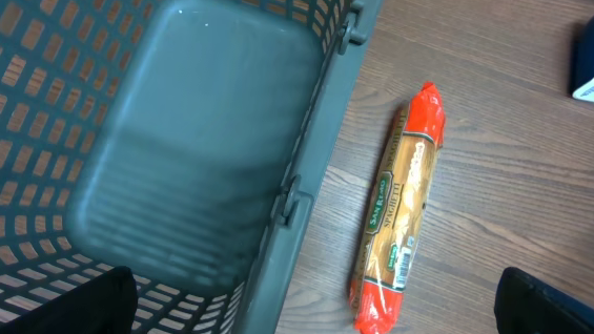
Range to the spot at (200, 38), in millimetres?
Around 448 millimetres
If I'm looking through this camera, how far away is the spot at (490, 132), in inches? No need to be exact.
Around 18 inches
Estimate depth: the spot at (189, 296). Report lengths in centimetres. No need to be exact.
Around 40 centimetres
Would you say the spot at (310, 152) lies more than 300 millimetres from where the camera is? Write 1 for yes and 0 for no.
0
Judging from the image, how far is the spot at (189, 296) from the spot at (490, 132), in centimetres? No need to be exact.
Around 44 centimetres
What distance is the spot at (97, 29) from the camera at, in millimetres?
Around 370 millimetres
